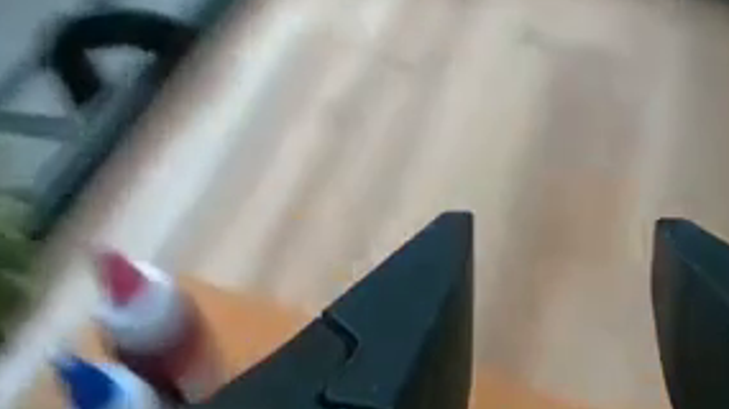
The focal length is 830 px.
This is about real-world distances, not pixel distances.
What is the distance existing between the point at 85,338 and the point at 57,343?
0.014m

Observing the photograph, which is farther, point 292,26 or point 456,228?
point 292,26

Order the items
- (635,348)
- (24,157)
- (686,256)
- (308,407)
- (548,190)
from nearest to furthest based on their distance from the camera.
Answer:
(308,407), (686,256), (635,348), (548,190), (24,157)

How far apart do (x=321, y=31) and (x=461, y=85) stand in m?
0.124

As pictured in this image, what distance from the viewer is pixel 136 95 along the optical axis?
551 mm

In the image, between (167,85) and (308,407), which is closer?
(308,407)

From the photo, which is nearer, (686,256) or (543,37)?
(686,256)

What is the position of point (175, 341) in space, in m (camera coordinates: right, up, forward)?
(-0.066, -0.048, 0.319)

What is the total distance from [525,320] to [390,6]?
286mm

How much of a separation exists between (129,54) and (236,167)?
133 millimetres

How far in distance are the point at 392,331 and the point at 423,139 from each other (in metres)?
0.413

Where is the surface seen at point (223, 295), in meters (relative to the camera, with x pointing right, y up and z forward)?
(-0.064, -0.042, 0.416)

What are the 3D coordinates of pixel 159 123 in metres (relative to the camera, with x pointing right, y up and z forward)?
(-0.125, 0.052, 0.544)

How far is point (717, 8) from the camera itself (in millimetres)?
508

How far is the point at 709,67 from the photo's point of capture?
1.546ft

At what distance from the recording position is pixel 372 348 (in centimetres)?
7.1

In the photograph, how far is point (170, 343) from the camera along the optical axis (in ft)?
1.043

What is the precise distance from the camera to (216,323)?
0.407 metres

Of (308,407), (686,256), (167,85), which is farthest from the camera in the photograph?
(167,85)

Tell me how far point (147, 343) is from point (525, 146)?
0.775ft

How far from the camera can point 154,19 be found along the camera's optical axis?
56.3 centimetres

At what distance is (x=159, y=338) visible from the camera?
31.5 centimetres

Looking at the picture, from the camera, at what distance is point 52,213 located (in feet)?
1.627
